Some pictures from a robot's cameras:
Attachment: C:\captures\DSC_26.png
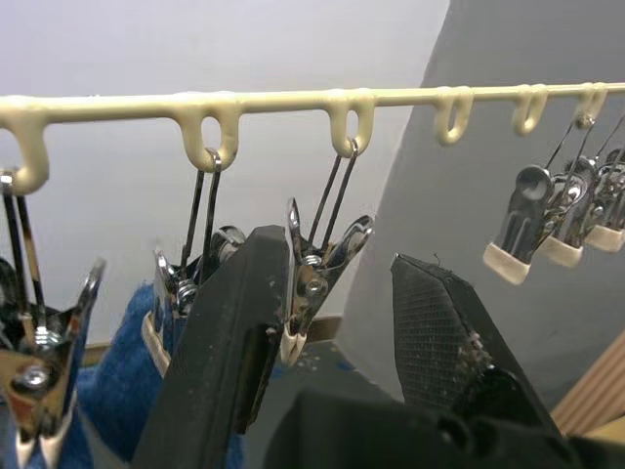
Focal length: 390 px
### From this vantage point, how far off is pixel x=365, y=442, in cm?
4.1

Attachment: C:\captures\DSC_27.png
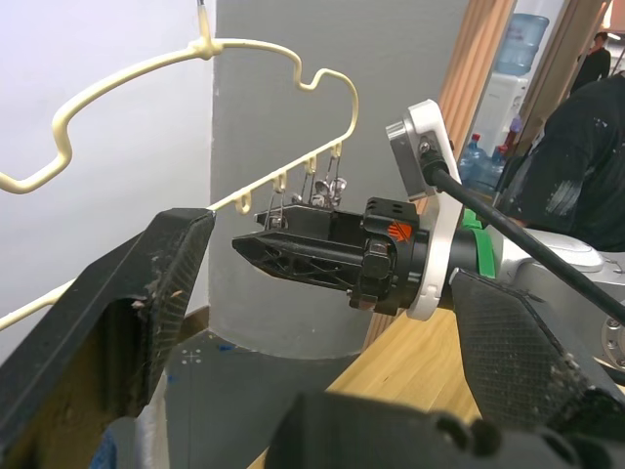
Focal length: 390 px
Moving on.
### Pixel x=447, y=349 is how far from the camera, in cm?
47.9

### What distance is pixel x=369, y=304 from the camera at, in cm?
19.3

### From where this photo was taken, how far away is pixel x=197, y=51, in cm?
14.4

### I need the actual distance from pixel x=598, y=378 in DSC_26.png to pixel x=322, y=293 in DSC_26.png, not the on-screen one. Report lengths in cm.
59.7

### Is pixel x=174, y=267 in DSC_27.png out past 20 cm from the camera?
No.

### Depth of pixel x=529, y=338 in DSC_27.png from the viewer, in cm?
7.4

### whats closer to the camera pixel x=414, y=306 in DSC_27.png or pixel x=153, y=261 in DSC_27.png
pixel x=153, y=261 in DSC_27.png

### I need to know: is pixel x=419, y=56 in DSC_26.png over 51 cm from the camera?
Yes.

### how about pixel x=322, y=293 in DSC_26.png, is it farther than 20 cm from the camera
No.

